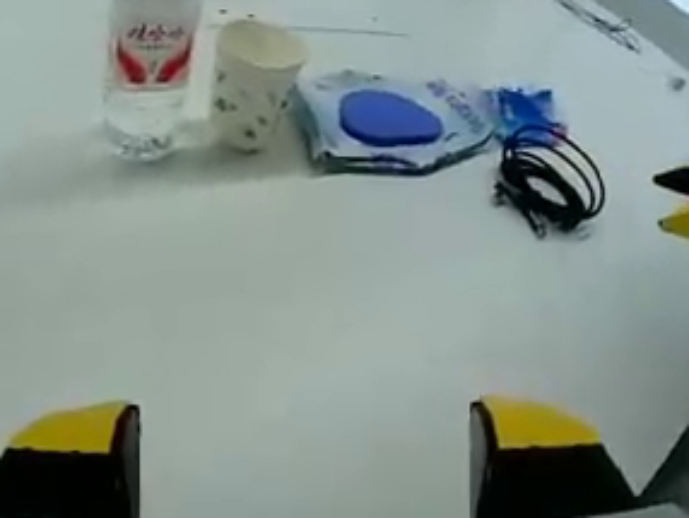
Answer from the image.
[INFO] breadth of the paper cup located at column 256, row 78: 54 mm
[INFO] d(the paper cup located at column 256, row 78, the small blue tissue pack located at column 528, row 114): 370 mm
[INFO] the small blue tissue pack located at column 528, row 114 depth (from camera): 554 mm
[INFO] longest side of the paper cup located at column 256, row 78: 95 mm
